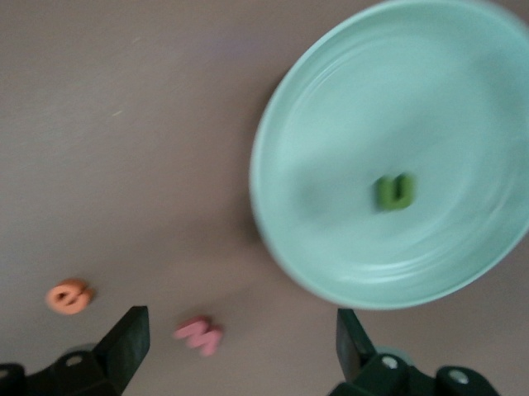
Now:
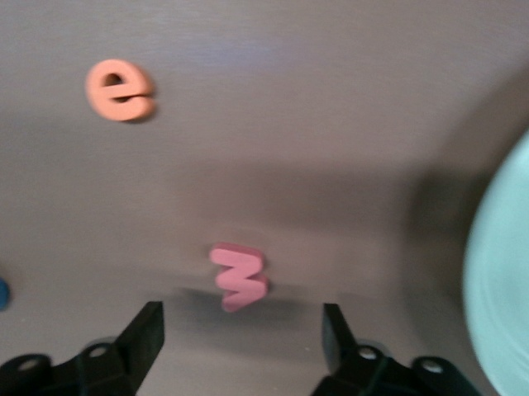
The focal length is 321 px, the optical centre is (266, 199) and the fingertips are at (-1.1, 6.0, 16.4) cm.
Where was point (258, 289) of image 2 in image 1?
[213, 335]
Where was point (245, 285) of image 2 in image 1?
[205, 338]
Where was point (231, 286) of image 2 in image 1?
[197, 343]
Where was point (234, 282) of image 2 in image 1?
[197, 340]
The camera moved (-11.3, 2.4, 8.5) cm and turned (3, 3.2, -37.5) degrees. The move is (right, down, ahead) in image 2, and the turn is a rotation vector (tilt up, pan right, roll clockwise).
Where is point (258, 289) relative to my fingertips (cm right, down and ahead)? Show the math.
Match in image 1: (213, 335)
Lens distortion: small
With the camera's turn undone = (213, 335) rotated by (-3, -3.2, 37.5) degrees = (114, 288)
Shift in x = 114 - 258 = -144 px
Pixels from centre = 114 - 266 = -152 px
Depth = (focal length * move right - pixels from centre * move ahead) / shift = (321 * (-11.3) - (-152) * 8.5) / (-144) = (-3627.3 - (-1292)) / (-144) = -2335.3 / (-144) = 16.2 cm
Right of the camera = (x - centre x) * depth / focal length = (258 - 266) * 16.2 / 321 = -0.4 cm
Down from the camera = (y - centre y) * depth / focal length = (289 - 199) * 16.2 / 321 = 4.5 cm
From the fingertips = (right, down, depth) - fingertips = (-0.4, 4.5, 16.2) - (-1.1, 6.0, 16.4) = (0.7, -1.5, -0.2) cm
Between the fingers? maybe
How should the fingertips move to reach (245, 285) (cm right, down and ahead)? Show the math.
Match in image 1: (205, 338)
Lens distortion: small
With the camera's turn undone = (205, 338) rotated by (-3, -3.2, 37.5) degrees = (105, 285)
Shift in x = 105 - 245 = -140 px
Pixels from centre = 105 - 266 = -161 px
Depth = (focal length * move right - pixels from centre * move ahead) / shift = (321 * (-11.3) - (-161) * 8.5) / (-140) = (-3627.3 - (-1368.5)) / (-140) = -2258.8 / (-140) = 16.1 cm
Right of the camera = (x - centre x) * depth / focal length = (245 - 266) * 16.1 / 321 = -1.1 cm
Down from the camera = (y - centre y) * depth / focal length = (285 - 199) * 16.1 / 321 = 4.3 cm
From the fingertips = (right, down, depth) - fingertips = (-1.1, 4.3, 16.1) - (-1.1, 6.0, 16.4) = (0.0, -1.7, -0.3) cm
Between the fingers? maybe
